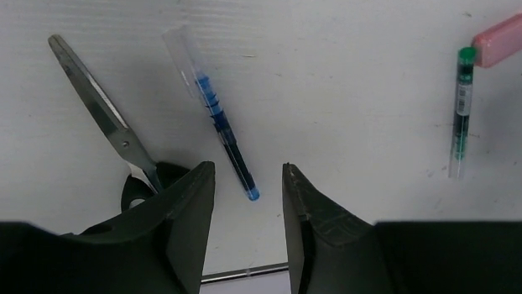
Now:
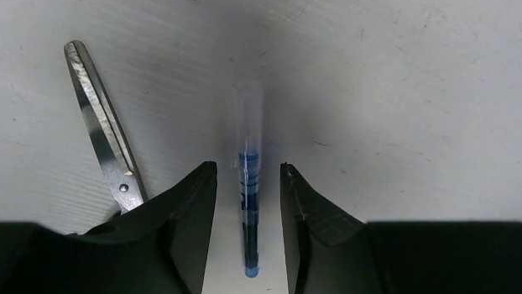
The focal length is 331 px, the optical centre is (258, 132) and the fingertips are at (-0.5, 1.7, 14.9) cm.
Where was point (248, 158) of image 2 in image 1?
[200, 82]
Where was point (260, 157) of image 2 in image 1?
[211, 80]
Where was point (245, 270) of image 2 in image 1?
[246, 192]
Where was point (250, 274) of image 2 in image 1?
[252, 196]
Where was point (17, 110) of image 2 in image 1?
[29, 107]
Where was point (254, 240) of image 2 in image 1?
[240, 159]
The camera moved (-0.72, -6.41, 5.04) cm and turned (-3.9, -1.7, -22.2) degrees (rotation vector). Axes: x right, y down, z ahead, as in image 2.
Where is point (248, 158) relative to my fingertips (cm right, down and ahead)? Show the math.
Same point in image 1: (200, 82)
Lens distortion: small
With the camera's turn undone = (200, 82) rotated by (3.9, 1.7, 22.2) degrees = (237, 43)
Disparity in y = 43 - 158 = -115 px
Pixels from centre = 43 - 132 = -89 px
Depth = (focal length * move down - pixels from centre * move ahead) / disparity = (331 * (-6.41) - (-89) * 5.04) / (-115) = (-2121.71 - (-448.56)) / (-115) = -1673.15 / (-115) = 14.5 cm
Right of the camera = (x - centre x) * depth / focal length = (248 - 258) * 14.5 / 331 = -0.4 cm
Down from the camera = (y - centre y) * depth / focal length = (158 - 132) * 14.5 / 331 = 1.1 cm
From the fingertips = (right, down, depth) - fingertips = (-0.4, 1.1, 14.5) - (-0.5, 1.7, 14.9) = (0.1, -0.6, -0.4) cm
If I closed now, would that point be between the fingertips? yes
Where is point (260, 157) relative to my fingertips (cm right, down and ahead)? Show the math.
Same point in image 1: (211, 80)
Lens distortion: small
With the camera's turn undone = (211, 80) rotated by (3.9, 1.7, 22.2) degrees = (248, 45)
Disparity in y = 45 - 157 = -112 px
Pixels from centre = 45 - 132 = -87 px
Depth = (focal length * move down - pixels from centre * move ahead) / disparity = (331 * (-6.41) - (-87) * 5.04) / (-112) = (-2121.71 - (-438.48)) / (-112) = -1683.23 / (-112) = 15.0 cm
Right of the camera = (x - centre x) * depth / focal length = (260 - 258) * 15.0 / 331 = 0.1 cm
Down from the camera = (y - centre y) * depth / focal length = (157 - 132) * 15.0 / 331 = 1.1 cm
From the fingertips = (right, down, depth) - fingertips = (0.1, 1.1, 15.0) - (-0.5, 1.7, 14.9) = (0.6, -0.6, 0.1) cm
If I closed now, would that point be between the fingertips? yes
